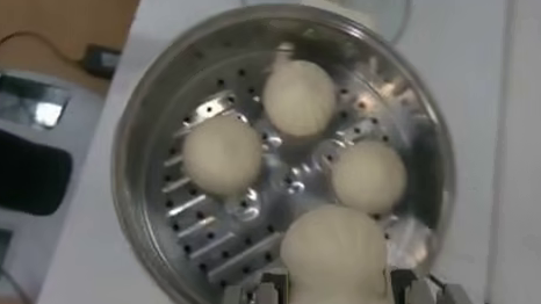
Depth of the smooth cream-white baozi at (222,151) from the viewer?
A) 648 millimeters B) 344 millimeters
B) 344 millimeters
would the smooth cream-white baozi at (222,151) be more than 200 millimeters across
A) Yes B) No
B) No
